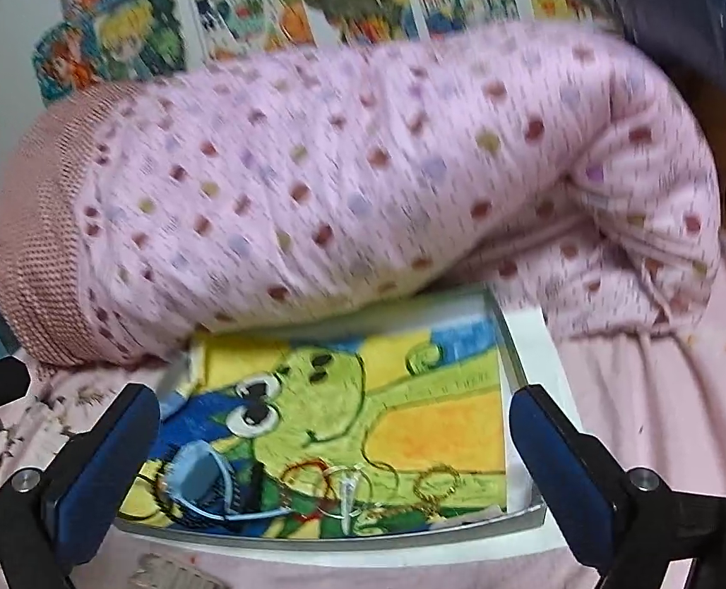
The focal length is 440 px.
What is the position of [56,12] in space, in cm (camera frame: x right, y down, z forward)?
(-85.4, -78.6, 79.7)

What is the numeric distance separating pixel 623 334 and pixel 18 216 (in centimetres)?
74.9

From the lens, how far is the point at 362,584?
0.237 metres

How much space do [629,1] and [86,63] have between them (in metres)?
1.232

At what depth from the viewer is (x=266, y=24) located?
0.894 metres

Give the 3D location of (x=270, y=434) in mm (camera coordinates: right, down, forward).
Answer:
(-82, 128, 372)

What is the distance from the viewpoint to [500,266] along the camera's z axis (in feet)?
1.401

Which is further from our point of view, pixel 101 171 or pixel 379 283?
pixel 101 171

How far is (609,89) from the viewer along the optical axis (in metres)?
0.275

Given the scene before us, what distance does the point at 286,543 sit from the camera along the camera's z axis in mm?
250

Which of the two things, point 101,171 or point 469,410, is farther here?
point 101,171

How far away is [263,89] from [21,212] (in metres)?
0.385

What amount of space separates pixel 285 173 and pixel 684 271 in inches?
14.83

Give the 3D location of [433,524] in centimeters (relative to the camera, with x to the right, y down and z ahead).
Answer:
(4.3, 13.6, 22.9)

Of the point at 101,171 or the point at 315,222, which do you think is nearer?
the point at 315,222

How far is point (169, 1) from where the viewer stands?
835 mm

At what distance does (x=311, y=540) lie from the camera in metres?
0.243

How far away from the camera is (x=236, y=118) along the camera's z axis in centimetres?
43.4

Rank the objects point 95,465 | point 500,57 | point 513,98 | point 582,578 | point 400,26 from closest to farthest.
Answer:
point 95,465, point 582,578, point 513,98, point 500,57, point 400,26

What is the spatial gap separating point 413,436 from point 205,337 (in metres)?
0.254

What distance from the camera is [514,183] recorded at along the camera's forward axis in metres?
0.325

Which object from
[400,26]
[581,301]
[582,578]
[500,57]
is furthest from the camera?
[400,26]

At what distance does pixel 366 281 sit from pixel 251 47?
2.788 ft
